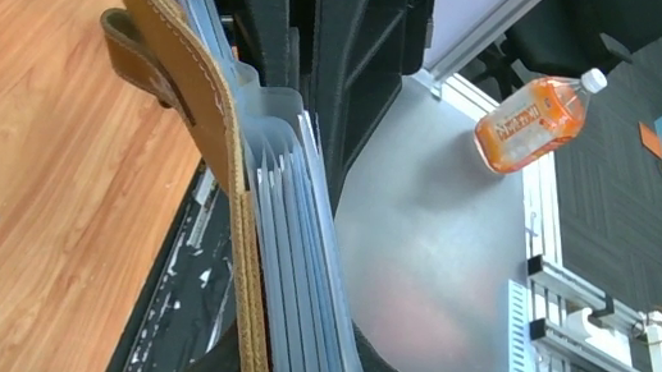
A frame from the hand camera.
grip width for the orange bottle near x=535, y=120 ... 10.3cm
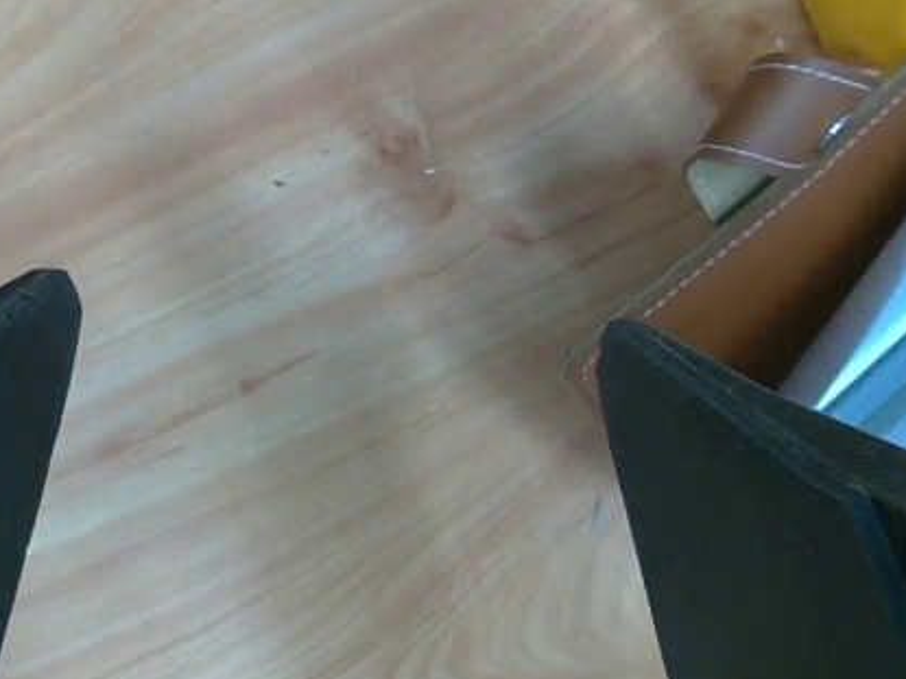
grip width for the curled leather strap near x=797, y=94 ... 1.7cm
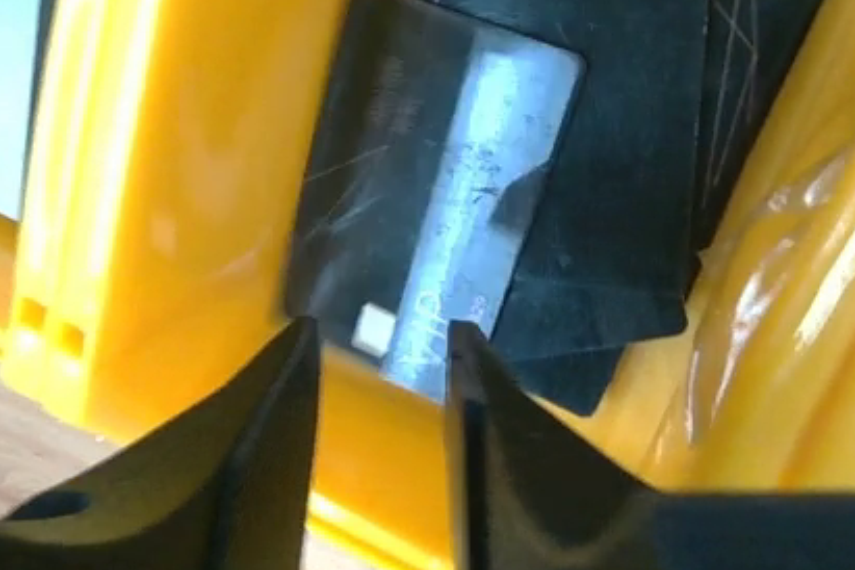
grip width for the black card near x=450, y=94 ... 5.2cm
